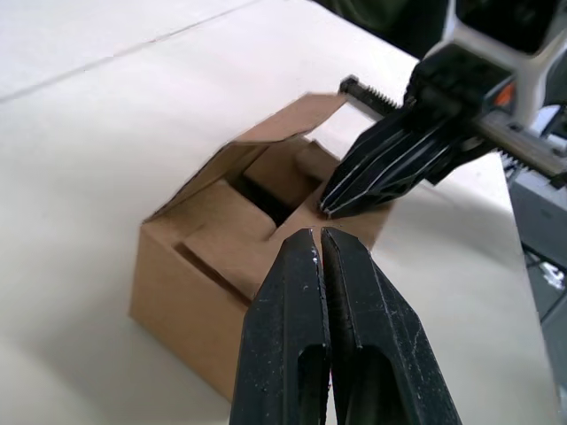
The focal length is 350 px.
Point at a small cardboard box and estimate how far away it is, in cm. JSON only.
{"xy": [209, 247], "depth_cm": 11.4}
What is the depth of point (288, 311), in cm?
6.1
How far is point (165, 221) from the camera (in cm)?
11.6
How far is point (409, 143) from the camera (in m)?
0.147
